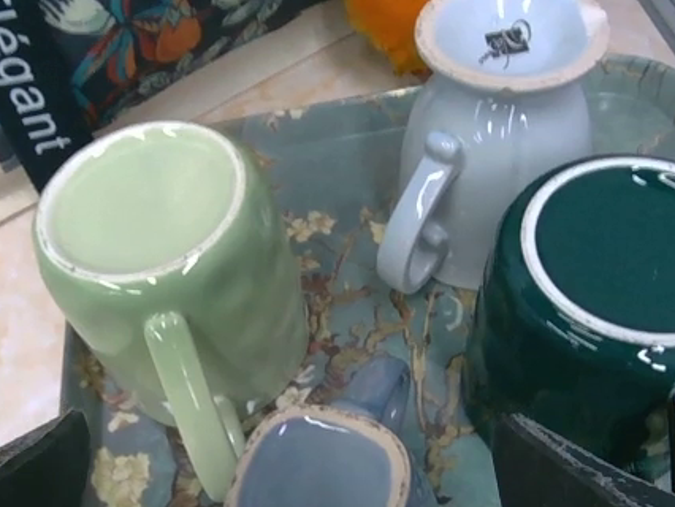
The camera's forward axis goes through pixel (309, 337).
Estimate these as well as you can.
<question>What are the camera-frame x, y, z coordinates of the dark green mug, in centimetres? The axes are x right, y down, z forward.</question>
<answer>(8.9, -1.0, 18.7)</answer>
